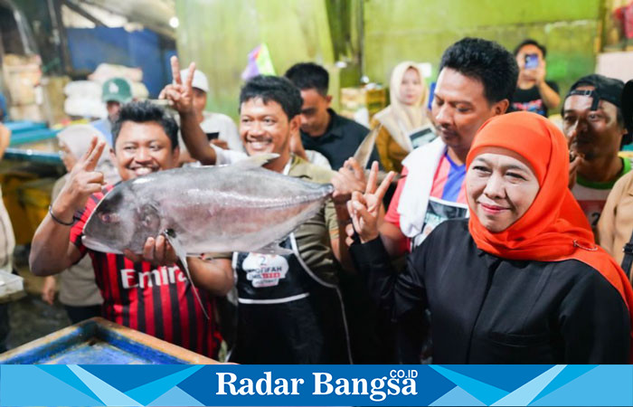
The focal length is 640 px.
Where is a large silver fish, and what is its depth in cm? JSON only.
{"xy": [205, 209], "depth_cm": 158.6}
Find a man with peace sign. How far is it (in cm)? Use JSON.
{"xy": [134, 274], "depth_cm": 178.0}
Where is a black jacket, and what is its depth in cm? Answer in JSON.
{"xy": [498, 301], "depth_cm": 145.4}
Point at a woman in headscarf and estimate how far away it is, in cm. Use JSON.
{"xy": [507, 261], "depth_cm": 146.3}
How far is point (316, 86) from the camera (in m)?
2.496
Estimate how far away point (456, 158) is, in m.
1.686
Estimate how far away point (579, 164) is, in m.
1.731
